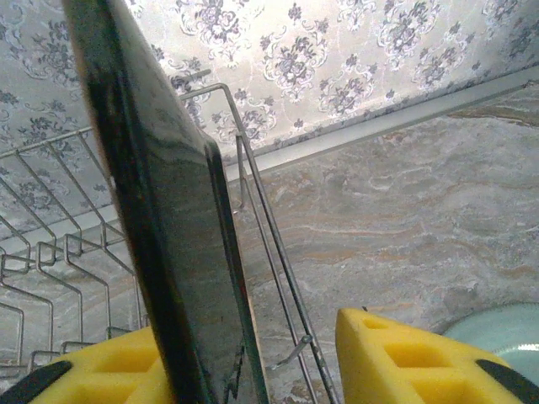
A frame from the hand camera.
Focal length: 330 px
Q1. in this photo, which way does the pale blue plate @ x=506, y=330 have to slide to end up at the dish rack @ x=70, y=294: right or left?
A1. left

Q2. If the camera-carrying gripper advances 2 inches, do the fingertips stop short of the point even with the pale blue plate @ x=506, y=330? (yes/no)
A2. Yes.

